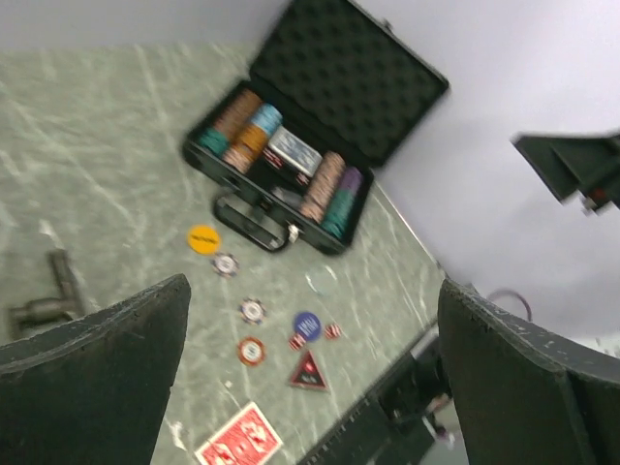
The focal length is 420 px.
Q: closer one? the spot at (x=438, y=142) / the spot at (x=68, y=166)
A: spot at (x=68, y=166)
Q: closer one? the spot at (x=559, y=338) / the spot at (x=568, y=271)
A: spot at (x=559, y=338)
Q: closer one? the spot at (x=372, y=240) / the spot at (x=232, y=372)
A: spot at (x=232, y=372)
